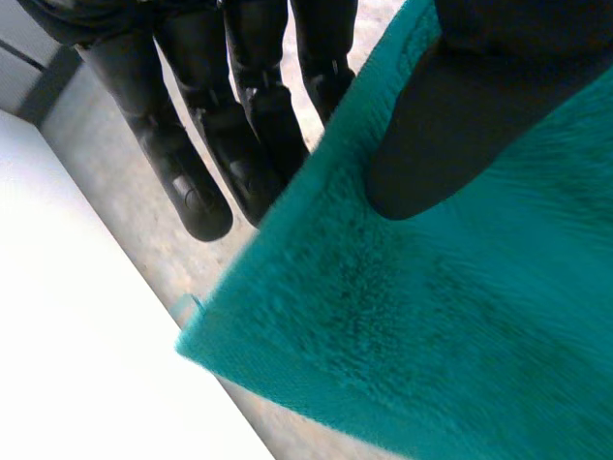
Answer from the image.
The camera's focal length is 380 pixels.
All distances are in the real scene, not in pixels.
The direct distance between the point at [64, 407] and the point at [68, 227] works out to nineteen inches.
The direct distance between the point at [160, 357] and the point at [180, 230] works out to eleven inches.
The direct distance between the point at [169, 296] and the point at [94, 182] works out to eighteen inches.
